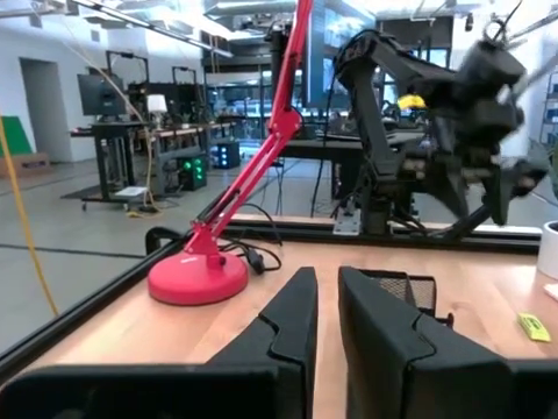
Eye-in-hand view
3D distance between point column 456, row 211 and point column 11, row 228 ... 4.12 m
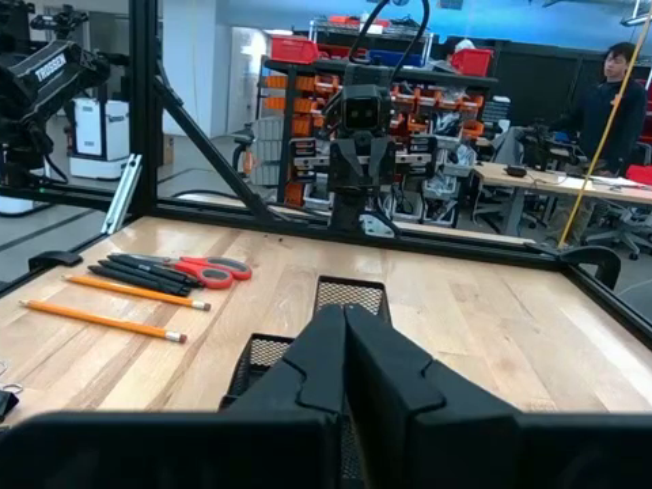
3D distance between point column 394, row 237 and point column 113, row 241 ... 0.44 m
